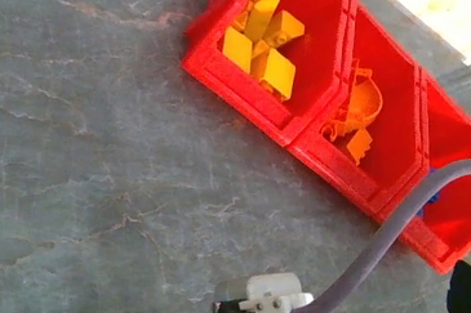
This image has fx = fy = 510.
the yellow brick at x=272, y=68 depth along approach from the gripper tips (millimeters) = 334
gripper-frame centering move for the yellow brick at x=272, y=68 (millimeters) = right 64, then down 94
